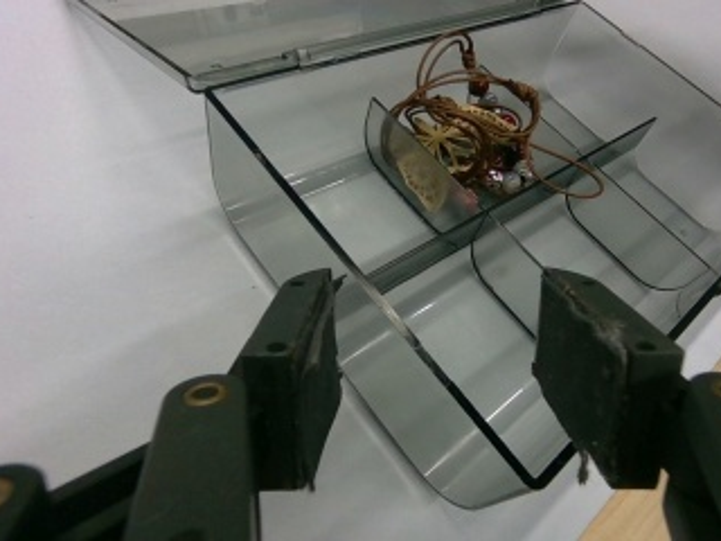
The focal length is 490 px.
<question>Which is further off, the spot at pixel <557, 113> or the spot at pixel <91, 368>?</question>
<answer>The spot at pixel <557, 113> is the farther one.</answer>
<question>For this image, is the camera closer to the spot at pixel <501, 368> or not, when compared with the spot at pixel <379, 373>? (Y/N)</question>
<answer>N</answer>
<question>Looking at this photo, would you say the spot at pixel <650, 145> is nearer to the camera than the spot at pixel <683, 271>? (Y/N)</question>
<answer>N</answer>
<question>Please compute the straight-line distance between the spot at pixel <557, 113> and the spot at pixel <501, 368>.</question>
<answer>149 mm</answer>
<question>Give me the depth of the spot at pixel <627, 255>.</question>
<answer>Roughly 182 mm.</answer>
